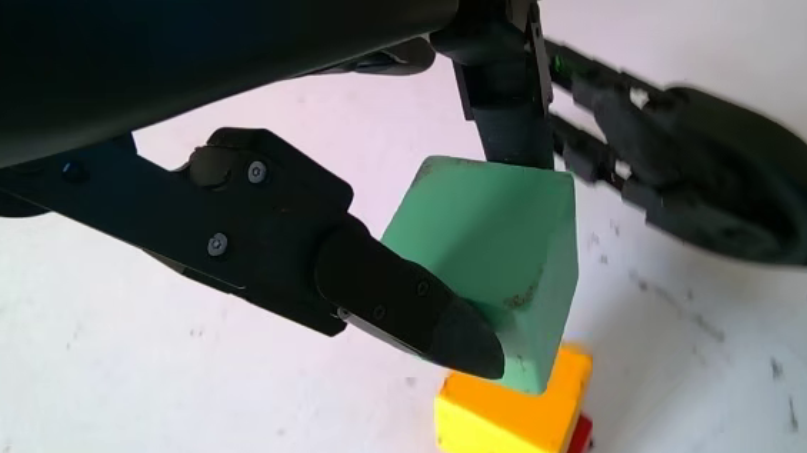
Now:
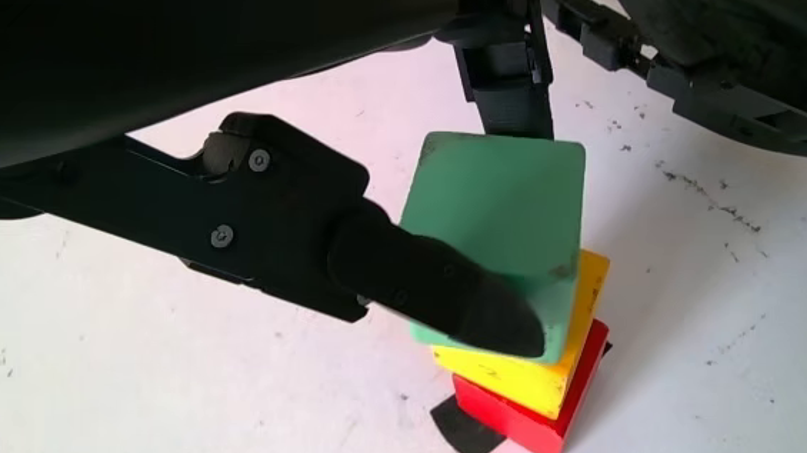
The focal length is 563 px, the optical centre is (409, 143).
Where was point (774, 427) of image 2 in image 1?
out of view
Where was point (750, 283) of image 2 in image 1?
[718, 386]
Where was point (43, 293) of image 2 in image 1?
[52, 384]
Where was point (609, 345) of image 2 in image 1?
[593, 441]
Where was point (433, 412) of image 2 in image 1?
out of view
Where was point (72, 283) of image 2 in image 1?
[81, 375]
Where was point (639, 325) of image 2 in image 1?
[619, 424]
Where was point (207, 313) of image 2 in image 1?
[214, 407]
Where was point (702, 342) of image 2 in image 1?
[677, 441]
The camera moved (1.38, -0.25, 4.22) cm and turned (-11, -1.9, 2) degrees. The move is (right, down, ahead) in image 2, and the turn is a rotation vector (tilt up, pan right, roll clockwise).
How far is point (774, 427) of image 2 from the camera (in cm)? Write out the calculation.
Match in image 1: out of view, so can't triangulate
Estimated depth ≈ 23.6 cm
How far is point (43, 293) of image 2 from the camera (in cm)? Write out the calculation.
Match in image 1: (52, 384)
Lens distortion: small
Corrected for the turn = (52, 384) rotated by (11, 1.9, -2) degrees = (104, 272)
Disparity in x = 104 − 43 = 61 px
Pixels from centre = 104 − 409 = -305 px
Depth = (focal length × move right − pixels from centre × move ahead) / disparity = (563 × 1.38 − (-305) × 4.22) / 61 = (776.94 − (-1287.1)) / 61 = 2064.04 / 61 = 33.8 cm
